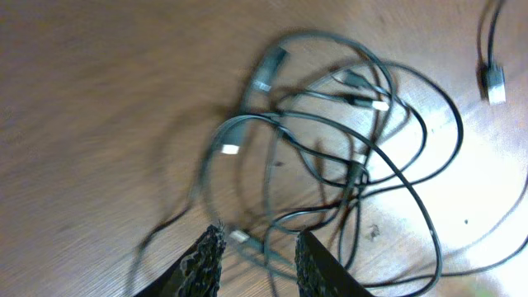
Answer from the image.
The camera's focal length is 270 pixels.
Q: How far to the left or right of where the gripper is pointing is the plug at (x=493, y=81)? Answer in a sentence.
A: To line the gripper up with the plug at (x=493, y=81), it needs to move 20.7 cm to the right.
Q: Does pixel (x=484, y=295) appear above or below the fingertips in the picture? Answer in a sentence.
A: Pixel (x=484, y=295) appears below the fingertips in the picture.
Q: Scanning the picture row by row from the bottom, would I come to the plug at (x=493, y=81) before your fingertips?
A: No.
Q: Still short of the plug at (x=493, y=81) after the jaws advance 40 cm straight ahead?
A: no
